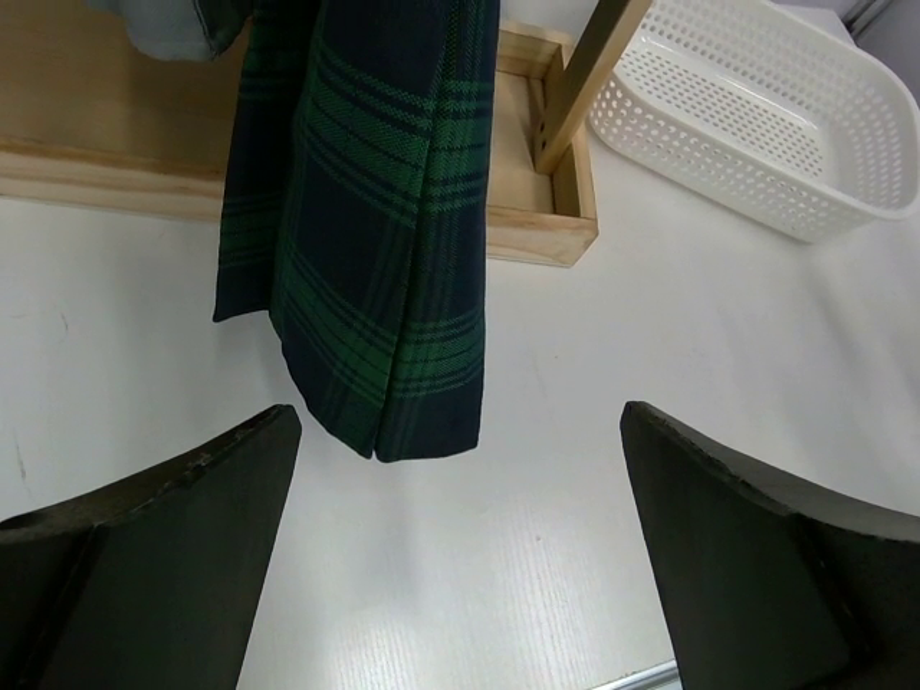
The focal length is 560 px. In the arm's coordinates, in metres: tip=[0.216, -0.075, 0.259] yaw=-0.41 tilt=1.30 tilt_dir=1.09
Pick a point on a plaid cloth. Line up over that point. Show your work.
Plaid cloth: at (352, 226)
Spot straight below the gripper: (370, 520)
Offset right in the picture: about -0.030 m
Offset up in the picture: about 0.075 m
Picture right, in the arm's axes = (cos(yaw), sin(yaw)) = (cos(-0.41), sin(-0.41)) = (0.917, -0.399)
Picture up, in the arm's axes = (-sin(yaw), cos(yaw)) = (0.399, 0.917)
Move = offset right * picture right + offset up * picture up = -0.030 * (0.917, -0.399) + 0.075 * (0.399, 0.917) = (0.002, 0.081) m
New position = tip + move = (0.216, -0.075) + (0.002, 0.081) = (0.218, 0.006) m
Distance to move = sqrt(0.002^2 + 0.081^2) = 0.081 m
Already lined up (within 0.02 m)? 0.081 >= 0.02, so no
